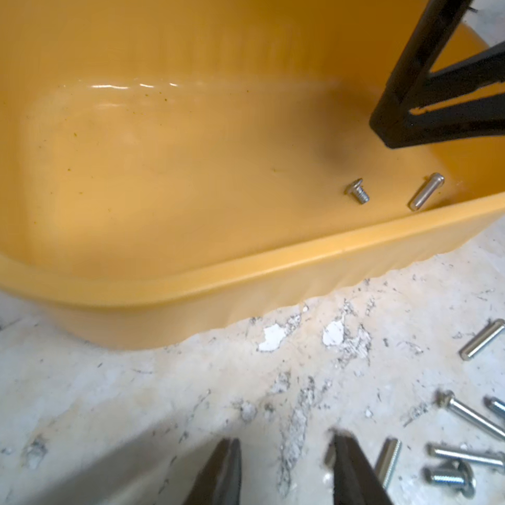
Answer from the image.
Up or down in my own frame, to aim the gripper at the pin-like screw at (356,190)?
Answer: up
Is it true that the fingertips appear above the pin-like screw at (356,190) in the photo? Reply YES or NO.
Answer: NO
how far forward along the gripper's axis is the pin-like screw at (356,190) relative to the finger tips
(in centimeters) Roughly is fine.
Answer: 13 centimeters
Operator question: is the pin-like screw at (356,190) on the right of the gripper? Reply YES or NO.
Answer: YES
